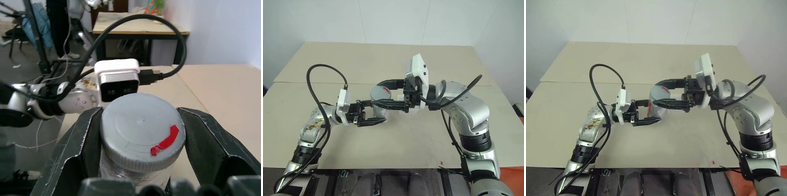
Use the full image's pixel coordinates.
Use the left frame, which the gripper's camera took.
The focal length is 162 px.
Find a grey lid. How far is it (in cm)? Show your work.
Location: (141, 130)
Edge pixels: (101, 132), (185, 132)
Span in the image = 185 - 101 = 84 px
True span ~ 4.3 cm
Depth = focal length * true span / span in the image = 162 * 4.3 / 84 = 8.3 cm
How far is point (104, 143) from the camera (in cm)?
7.9
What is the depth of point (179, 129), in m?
0.08
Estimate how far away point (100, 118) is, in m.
0.09
